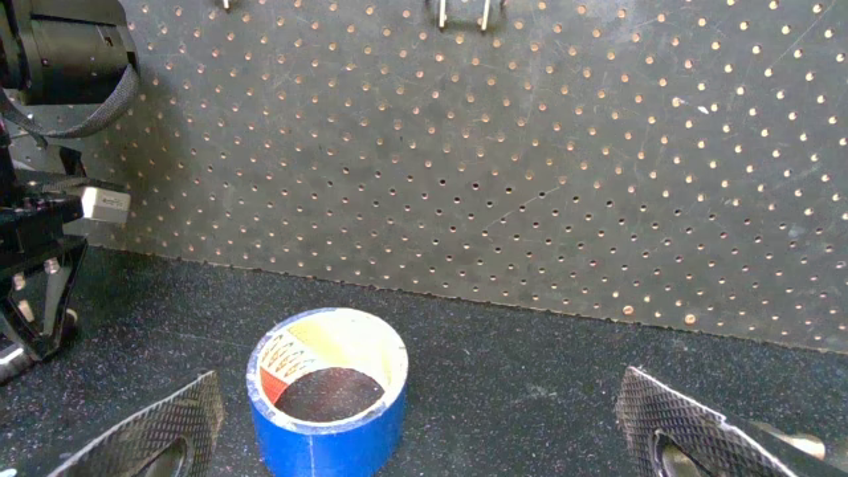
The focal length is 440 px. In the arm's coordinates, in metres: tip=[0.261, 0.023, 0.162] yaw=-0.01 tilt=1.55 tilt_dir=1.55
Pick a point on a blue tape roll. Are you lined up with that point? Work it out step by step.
Blue tape roll: at (329, 388)
Where the gripper would land if lowered vertically: below the image
Offset right in the image ≈ -0.050 m
Offset up in the image ≈ 0.132 m
Image right, in the arm's axes = (cos(yaw), sin(yaw)) = (cos(-0.01), sin(-0.01)) = (1.000, -0.010)
Image up, in the arm's axes = (-sin(yaw), cos(yaw)) = (0.010, 1.000)
Move = offset right · image right + offset up · image up = -0.050 · (1.000, -0.010) + 0.132 · (0.010, 1.000) = (-0.049, 0.133) m
New position = tip + move = (0.261, 0.023) + (-0.049, 0.133) = (0.212, 0.156) m
Length of the move = √((-0.049)² + 0.133²) = 0.142 m
Lined up (within 0.02 m)? 0.142 ≥ 0.02, so no
